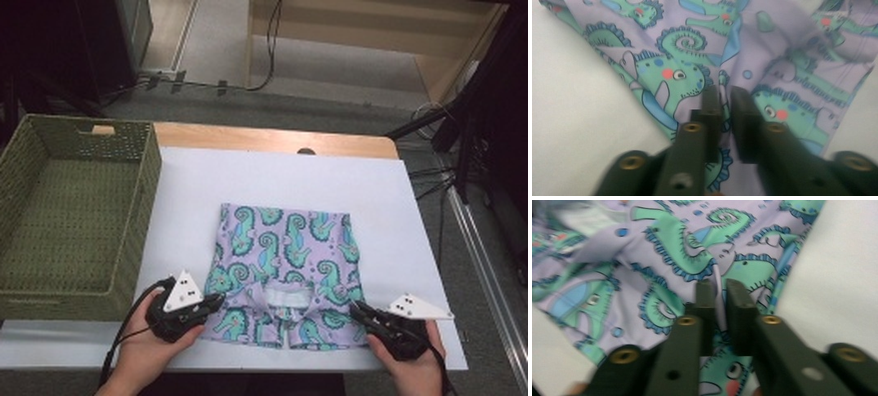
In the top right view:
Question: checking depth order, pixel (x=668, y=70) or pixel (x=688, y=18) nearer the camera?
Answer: The nearer one is pixel (x=668, y=70).

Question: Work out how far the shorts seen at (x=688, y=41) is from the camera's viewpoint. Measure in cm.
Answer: About 15.6 centimeters from the camera.

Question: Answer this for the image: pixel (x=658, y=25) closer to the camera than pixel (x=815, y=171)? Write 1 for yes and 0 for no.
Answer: 0

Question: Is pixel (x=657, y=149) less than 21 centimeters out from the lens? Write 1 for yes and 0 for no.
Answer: 1

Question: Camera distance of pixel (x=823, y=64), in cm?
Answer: 15.3 centimeters.

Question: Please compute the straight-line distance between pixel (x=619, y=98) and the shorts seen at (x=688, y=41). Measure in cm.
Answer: They're about 7.4 centimeters apart.

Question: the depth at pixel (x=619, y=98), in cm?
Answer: I'd estimate 13.3 centimeters.

